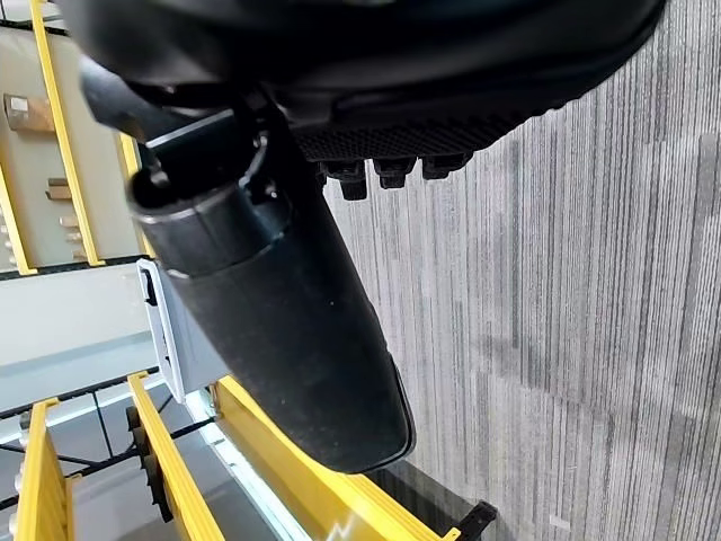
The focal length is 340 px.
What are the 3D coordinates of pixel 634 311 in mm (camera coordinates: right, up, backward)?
(442, -48, -539)

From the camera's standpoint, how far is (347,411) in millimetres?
83

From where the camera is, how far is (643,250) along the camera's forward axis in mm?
516

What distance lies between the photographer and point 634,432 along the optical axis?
22.42 inches

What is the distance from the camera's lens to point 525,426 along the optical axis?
72.3 centimetres

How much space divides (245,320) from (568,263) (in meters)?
0.664

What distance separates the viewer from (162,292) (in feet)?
3.878

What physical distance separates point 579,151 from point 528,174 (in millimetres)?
84

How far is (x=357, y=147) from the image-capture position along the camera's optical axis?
73mm

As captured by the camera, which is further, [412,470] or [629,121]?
[412,470]

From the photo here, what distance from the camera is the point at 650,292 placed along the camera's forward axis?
52.0 cm

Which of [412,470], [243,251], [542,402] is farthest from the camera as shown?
[412,470]

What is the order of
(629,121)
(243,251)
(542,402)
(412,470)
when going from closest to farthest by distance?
(243,251)
(629,121)
(542,402)
(412,470)

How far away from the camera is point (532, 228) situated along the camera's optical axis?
2.084 feet

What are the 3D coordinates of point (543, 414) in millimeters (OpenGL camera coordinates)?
(379, -269, -690)

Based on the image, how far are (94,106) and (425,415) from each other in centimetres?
101.0

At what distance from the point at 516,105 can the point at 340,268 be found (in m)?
0.044

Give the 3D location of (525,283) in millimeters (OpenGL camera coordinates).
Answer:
(330, -3, -665)

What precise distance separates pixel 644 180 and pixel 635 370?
0.300 meters

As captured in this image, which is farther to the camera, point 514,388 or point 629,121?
point 514,388

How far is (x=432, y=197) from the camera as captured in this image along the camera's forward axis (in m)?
0.801

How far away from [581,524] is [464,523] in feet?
0.888

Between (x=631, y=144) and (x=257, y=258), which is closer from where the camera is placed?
(x=257, y=258)
